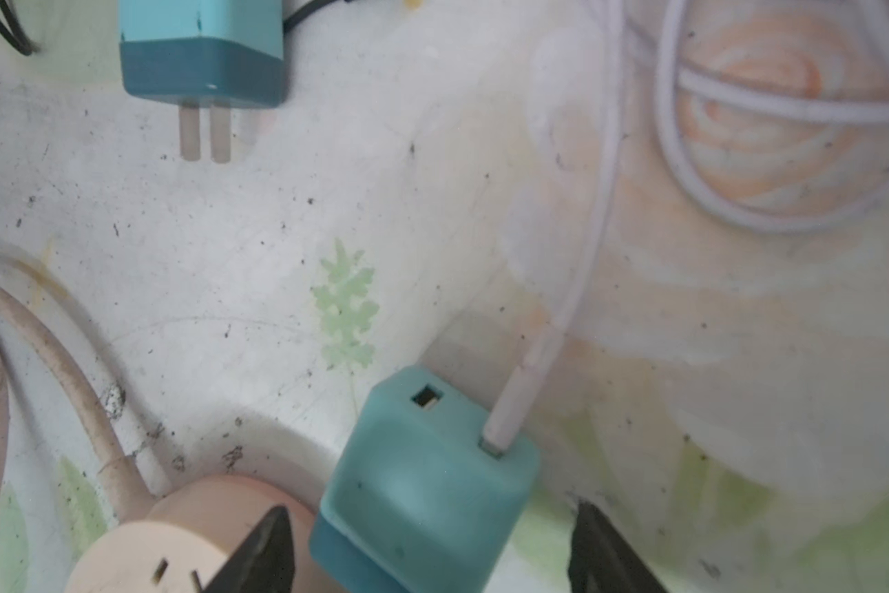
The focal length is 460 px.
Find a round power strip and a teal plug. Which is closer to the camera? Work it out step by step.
Round power strip: pixel (144, 571), depth ≈ 12.6 cm
Teal plug: pixel (424, 502), depth ≈ 10.2 cm
Compare the depths: 10.2 < 12.6
Closer: teal plug
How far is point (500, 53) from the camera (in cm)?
12.0
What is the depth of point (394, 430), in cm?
10.4
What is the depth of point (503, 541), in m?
0.097
